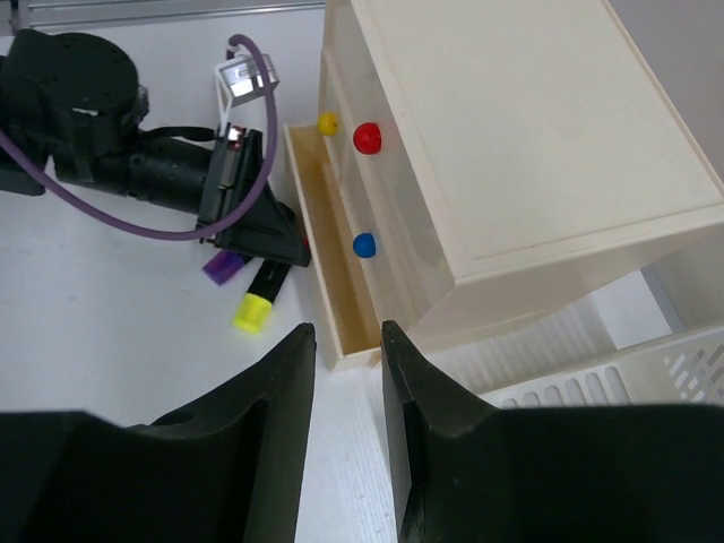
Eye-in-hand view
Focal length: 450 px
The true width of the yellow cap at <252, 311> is 2.7 centimeters.
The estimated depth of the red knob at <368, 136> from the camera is 26.3 centimeters.
